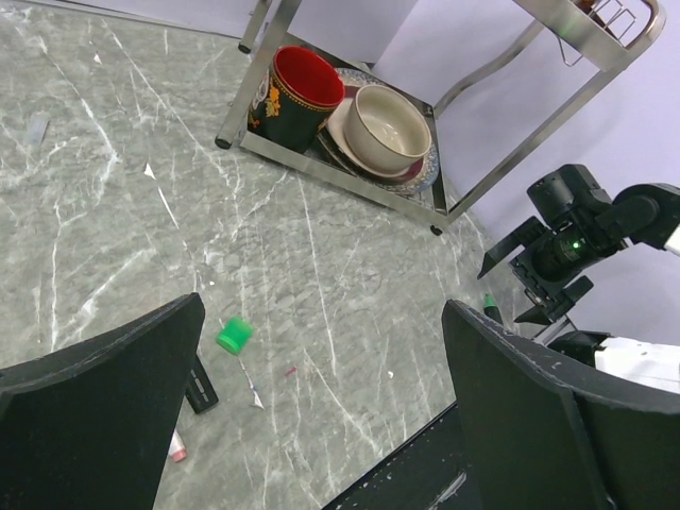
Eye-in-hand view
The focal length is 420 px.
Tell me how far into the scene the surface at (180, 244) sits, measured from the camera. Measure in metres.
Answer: 0.466 metres
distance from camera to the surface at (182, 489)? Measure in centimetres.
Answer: 34.4 centimetres
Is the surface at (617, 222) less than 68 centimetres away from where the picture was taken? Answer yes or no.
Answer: Yes
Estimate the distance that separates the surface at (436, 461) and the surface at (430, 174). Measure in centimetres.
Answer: 46.8 centimetres
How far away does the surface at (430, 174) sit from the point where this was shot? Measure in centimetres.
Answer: 74.2 centimetres
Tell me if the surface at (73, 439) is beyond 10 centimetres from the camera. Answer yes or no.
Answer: No
